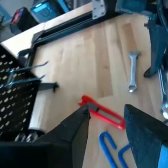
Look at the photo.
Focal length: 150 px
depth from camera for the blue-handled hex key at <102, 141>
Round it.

Approximately 34 cm.

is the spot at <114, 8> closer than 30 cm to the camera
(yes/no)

no

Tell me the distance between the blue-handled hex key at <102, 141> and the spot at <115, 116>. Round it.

Roughly 6 cm.

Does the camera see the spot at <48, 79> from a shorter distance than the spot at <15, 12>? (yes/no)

yes

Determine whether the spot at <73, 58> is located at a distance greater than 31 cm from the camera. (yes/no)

yes

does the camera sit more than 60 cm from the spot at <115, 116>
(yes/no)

no

